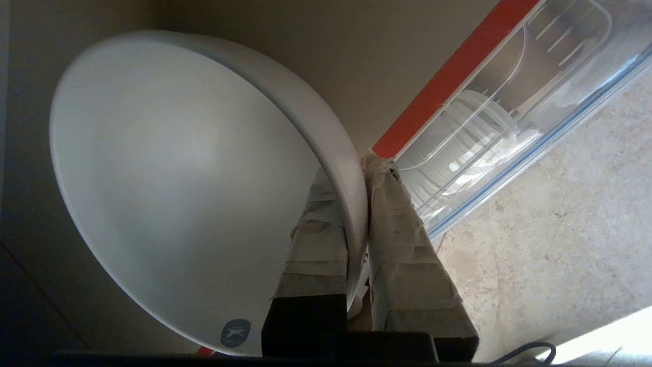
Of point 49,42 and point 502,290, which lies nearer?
point 49,42

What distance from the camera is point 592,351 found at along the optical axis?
1.941 ft

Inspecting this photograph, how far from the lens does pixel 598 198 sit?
0.526m

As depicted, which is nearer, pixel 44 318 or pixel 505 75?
pixel 505 75

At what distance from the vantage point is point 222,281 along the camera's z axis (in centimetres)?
17.3

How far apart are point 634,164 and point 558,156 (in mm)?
99

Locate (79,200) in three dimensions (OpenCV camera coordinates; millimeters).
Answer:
(-112, 7, 145)

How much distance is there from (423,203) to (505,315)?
466 mm

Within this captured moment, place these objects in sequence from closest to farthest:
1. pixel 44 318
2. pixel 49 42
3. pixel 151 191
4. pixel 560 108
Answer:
pixel 151 191 → pixel 49 42 → pixel 560 108 → pixel 44 318

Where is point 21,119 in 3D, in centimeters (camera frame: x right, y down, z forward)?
(-26.2, -5.6, 27.4)

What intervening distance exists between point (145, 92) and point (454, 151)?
0.279 metres

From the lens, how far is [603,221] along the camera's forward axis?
0.530 m

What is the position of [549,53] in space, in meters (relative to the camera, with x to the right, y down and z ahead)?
(0.189, -0.113, 0.275)

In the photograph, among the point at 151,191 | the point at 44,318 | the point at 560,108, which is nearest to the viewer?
the point at 151,191

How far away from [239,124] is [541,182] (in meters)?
0.575

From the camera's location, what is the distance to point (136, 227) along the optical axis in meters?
0.163

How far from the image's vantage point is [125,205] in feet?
0.519

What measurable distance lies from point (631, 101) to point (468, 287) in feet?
1.380

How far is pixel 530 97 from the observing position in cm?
28.6

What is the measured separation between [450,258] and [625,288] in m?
0.282

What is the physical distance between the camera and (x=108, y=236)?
0.155 m

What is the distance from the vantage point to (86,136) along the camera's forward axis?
5.50 inches

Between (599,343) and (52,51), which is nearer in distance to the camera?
(52,51)
